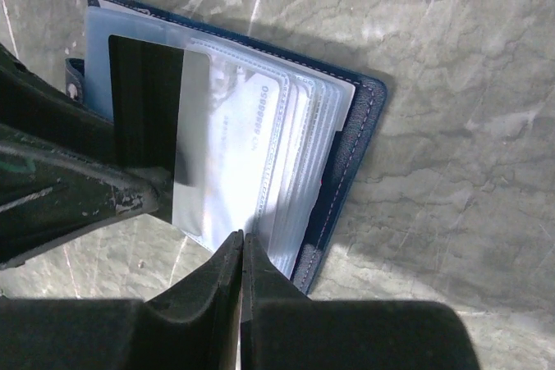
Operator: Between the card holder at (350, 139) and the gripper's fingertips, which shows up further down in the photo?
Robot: In the photo, the gripper's fingertips appear further down.
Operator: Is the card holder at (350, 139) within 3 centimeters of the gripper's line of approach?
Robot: No
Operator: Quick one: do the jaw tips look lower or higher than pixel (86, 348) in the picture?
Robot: In the picture, the jaw tips appear higher than pixel (86, 348).
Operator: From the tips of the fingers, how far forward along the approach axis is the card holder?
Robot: The along-axis distance from the fingertips to the card holder works out to 1.5 centimeters.
